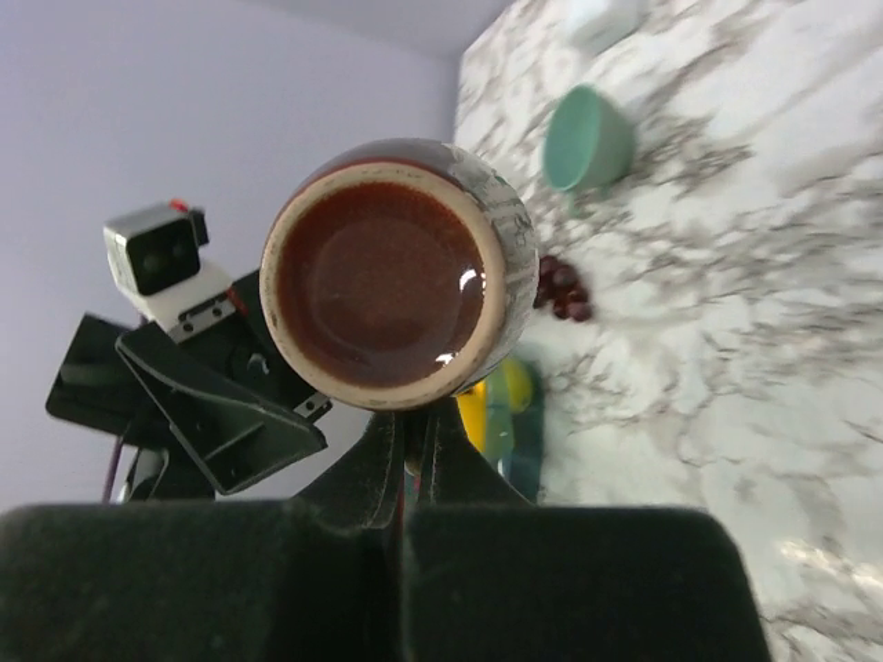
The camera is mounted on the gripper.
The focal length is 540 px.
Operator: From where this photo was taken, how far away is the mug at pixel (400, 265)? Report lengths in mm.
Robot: 106
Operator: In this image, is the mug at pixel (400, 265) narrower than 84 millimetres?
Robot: Yes.
